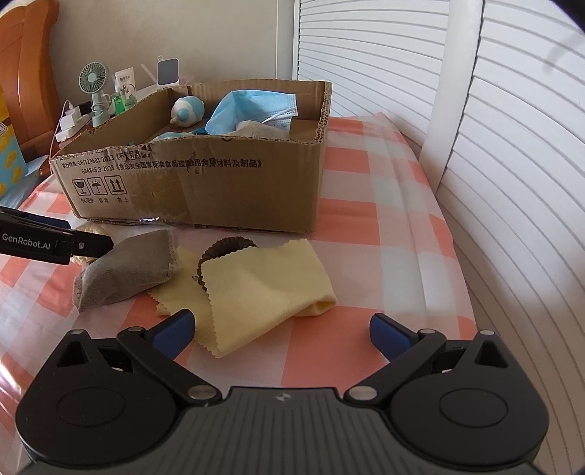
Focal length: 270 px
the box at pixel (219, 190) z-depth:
18.4 centimeters
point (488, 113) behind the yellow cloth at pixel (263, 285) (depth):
4.3 centimeters
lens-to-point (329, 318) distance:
15.8 centimeters
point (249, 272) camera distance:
16.2 centimeters
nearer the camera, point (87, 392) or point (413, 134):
point (87, 392)
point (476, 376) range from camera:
5.3 centimeters
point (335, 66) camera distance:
56.2 centimeters
